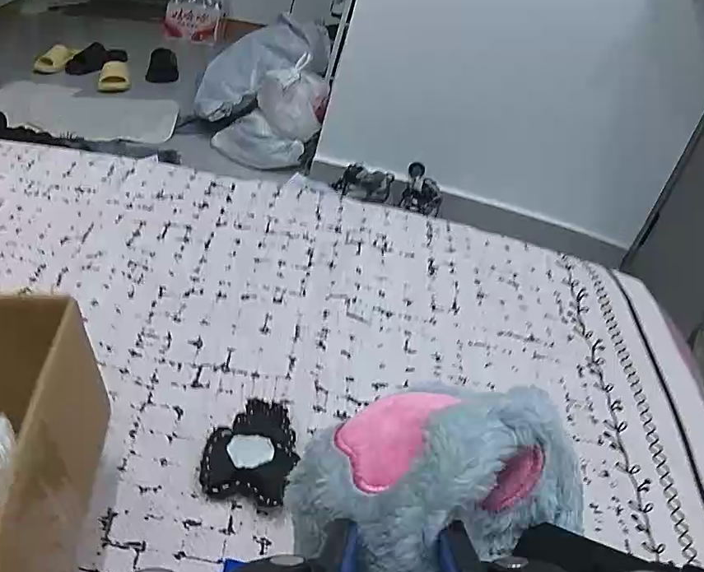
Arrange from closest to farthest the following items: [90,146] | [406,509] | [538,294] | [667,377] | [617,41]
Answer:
[406,509]
[667,377]
[538,294]
[617,41]
[90,146]

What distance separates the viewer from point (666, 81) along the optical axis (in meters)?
1.309

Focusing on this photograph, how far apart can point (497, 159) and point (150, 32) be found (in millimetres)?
1668

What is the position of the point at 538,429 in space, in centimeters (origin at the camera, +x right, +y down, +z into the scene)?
(4.7, 3.6, 14.8)

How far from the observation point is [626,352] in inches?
19.56

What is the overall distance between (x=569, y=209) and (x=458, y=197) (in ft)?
0.997

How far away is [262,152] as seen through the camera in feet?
5.010

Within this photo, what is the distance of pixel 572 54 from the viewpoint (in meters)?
1.314

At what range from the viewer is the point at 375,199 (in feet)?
4.783

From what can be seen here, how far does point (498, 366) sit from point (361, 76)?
1123 millimetres

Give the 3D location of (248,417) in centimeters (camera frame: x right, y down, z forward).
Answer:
(-6.0, 7.5, 34.4)

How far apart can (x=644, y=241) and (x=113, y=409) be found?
1.533m

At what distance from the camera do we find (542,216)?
1579 mm

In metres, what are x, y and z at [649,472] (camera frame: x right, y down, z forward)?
(0.215, 0.129, 0.391)

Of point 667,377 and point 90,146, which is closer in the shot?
point 667,377

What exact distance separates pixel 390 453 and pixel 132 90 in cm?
196.5

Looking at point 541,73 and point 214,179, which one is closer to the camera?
point 214,179

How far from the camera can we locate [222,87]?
1605mm

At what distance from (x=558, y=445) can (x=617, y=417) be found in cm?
32.2

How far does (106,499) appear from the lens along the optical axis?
29.2cm

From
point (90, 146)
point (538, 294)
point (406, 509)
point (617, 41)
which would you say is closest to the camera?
point (406, 509)

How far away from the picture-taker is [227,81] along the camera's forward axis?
5.253 ft

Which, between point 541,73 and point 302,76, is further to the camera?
point 302,76
